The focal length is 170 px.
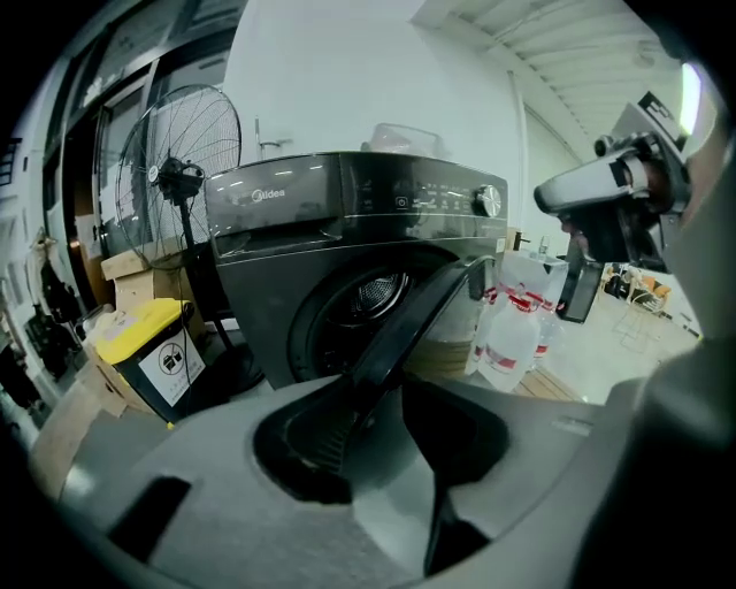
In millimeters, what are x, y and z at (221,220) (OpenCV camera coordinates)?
(-216, -103, 193)

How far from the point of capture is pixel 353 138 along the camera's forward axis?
2.518 ft

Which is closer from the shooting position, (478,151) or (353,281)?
(353,281)

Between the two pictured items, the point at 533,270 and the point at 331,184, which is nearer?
the point at 331,184

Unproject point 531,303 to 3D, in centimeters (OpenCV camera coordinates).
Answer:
(73.3, 5.3, 63.0)

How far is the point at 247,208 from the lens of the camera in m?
0.197

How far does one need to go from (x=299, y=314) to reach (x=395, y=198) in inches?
9.41

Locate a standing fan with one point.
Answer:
(177, 175)

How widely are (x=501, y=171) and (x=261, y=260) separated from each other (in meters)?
1.826

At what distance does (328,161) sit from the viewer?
0.653 feet

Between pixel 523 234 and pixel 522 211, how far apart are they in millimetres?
266

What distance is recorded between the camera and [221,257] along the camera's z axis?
212 millimetres

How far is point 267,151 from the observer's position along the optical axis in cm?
66.7

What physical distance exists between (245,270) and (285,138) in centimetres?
91.8

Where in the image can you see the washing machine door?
[428,308]

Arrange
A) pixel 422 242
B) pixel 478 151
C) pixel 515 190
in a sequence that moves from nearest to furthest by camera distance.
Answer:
pixel 422 242 < pixel 478 151 < pixel 515 190

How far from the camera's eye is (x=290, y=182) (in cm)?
19.8

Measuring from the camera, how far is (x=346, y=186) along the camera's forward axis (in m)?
0.217

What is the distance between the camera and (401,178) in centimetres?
23.0
